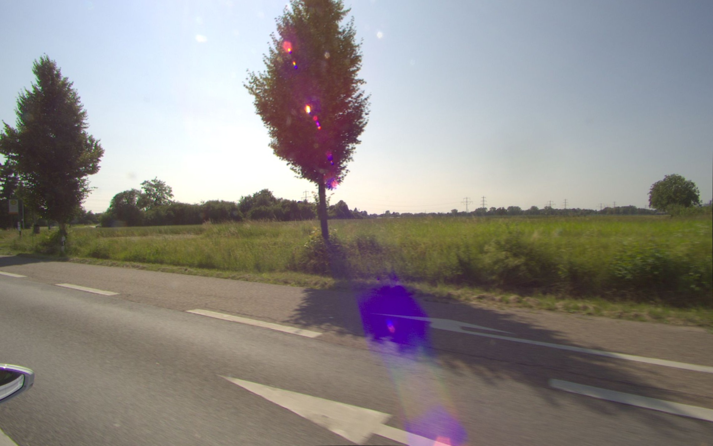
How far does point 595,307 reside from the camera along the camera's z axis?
23.1 feet

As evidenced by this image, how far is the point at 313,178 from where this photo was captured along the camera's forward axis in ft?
42.0

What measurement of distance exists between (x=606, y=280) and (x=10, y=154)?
3014 cm

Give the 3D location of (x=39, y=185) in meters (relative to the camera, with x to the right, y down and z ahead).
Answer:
(-19.51, -2.60, 22.43)

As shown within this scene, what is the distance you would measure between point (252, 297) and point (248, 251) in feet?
24.5

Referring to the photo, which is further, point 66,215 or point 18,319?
point 66,215

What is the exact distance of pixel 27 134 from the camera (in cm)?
2199

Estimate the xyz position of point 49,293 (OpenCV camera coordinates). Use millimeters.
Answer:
(-7260, 1443, 8606)

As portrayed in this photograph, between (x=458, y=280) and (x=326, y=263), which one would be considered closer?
(x=458, y=280)

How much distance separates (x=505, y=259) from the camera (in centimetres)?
966

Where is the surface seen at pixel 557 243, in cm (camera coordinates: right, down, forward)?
(539, 36, 981)

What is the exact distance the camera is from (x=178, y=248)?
16870mm

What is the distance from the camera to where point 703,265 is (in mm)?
7503

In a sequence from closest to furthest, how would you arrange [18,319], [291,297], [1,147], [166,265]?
1. [18,319]
2. [291,297]
3. [166,265]
4. [1,147]

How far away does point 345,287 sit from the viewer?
9481mm

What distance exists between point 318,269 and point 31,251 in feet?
69.7

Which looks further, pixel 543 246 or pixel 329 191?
pixel 329 191

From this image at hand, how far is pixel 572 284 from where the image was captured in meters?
8.74

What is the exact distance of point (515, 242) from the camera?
985cm

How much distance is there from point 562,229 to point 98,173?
85.4 feet

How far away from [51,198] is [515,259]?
26.2 m

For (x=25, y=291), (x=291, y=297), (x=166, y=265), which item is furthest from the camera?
(x=166, y=265)

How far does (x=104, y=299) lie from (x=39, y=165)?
20211 millimetres
